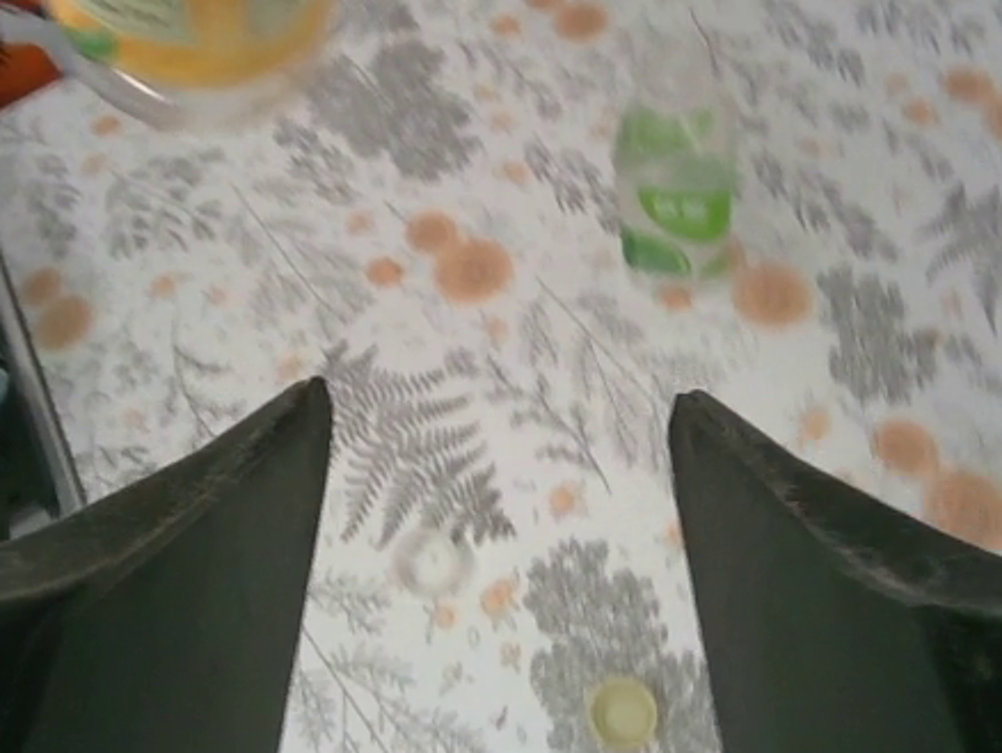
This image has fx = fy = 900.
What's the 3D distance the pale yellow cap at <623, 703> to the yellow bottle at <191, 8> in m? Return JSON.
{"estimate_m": 0.349}
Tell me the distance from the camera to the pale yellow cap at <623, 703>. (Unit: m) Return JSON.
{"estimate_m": 0.399}
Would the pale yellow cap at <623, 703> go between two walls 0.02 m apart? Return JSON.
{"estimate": false}
